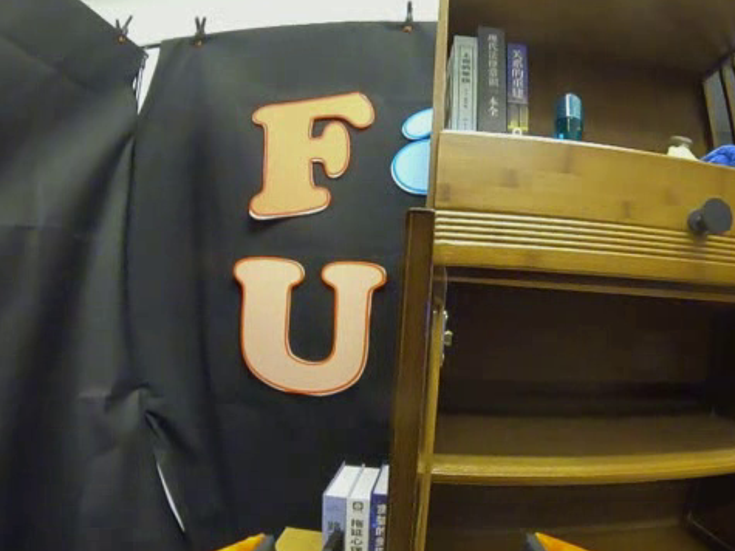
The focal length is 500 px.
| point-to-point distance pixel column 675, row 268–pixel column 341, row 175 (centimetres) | 36.3 |
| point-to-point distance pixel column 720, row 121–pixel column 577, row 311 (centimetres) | 27.8 |
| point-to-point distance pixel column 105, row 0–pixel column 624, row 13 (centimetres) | 75.9 |
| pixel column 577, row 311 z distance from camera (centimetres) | 37.0 |
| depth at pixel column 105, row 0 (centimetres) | 61.5 |
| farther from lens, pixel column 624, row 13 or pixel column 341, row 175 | pixel column 341, row 175 |
